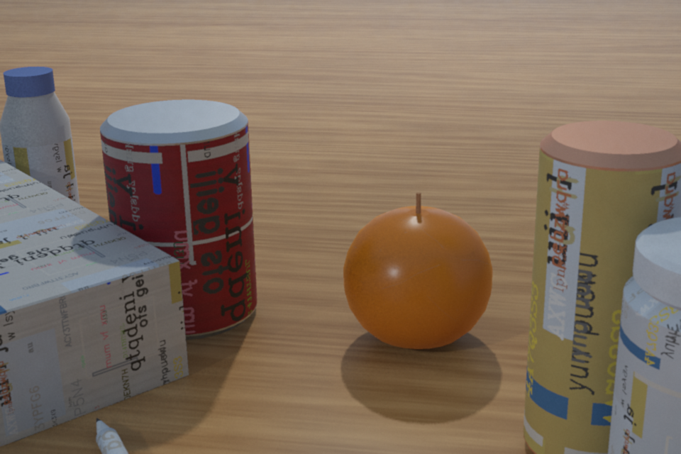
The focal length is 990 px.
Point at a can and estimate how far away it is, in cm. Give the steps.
Location: (188, 201)
Endpoints: (172, 100), (188, 339)
Size in the image = sqrt((188 - 172)^2 + (339 - 100)^2) = 240 px
Real size: about 12.6 cm
Depth = focal length * real size / size in the image = 990 * 12.6 / 240 = 52.0 cm
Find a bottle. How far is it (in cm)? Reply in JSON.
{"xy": [37, 130], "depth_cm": 61.8}
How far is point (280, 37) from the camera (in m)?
1.31
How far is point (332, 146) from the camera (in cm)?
83.4
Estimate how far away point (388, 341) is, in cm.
48.3
